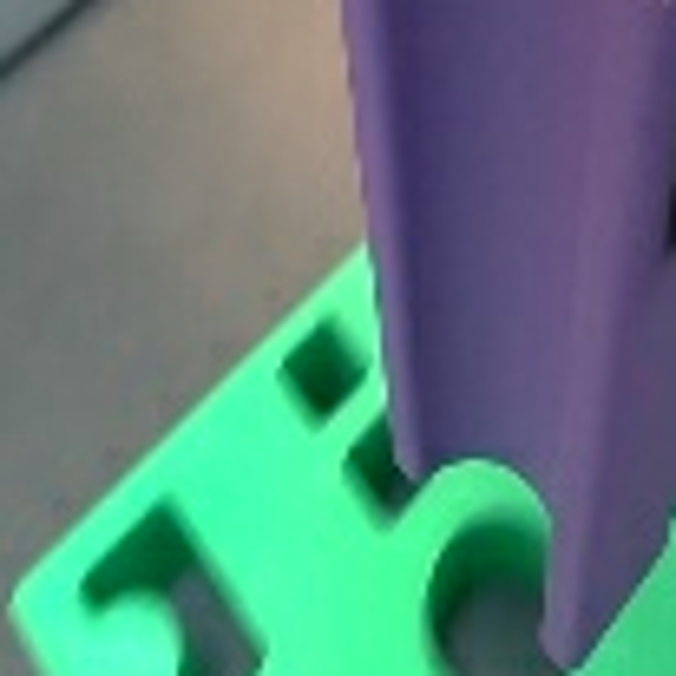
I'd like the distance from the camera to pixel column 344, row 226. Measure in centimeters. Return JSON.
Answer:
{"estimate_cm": 47.5}
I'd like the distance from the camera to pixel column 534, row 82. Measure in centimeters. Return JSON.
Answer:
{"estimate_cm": 15.7}
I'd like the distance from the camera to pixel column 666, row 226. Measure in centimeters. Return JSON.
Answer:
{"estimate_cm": 12.6}
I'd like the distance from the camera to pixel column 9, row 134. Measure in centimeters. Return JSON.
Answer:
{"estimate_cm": 51.7}
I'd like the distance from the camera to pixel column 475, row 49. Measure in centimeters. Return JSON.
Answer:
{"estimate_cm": 15.9}
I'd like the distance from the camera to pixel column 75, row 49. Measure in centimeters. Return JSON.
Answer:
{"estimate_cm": 53.3}
